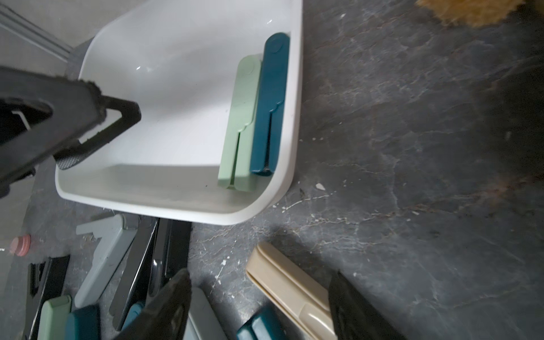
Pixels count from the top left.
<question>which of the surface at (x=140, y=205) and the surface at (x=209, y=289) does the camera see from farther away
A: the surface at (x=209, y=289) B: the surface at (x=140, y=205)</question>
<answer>A</answer>
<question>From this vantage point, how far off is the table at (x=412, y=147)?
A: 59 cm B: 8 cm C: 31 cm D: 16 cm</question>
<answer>D</answer>
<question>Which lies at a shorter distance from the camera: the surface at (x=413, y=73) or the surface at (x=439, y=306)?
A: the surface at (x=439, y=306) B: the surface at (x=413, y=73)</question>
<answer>A</answer>
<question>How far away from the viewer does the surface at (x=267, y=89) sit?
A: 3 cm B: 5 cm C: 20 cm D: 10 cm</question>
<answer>C</answer>
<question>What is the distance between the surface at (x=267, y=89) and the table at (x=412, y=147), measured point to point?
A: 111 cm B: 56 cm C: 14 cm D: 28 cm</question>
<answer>C</answer>
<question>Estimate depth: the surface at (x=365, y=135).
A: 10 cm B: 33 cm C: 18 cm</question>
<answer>C</answer>
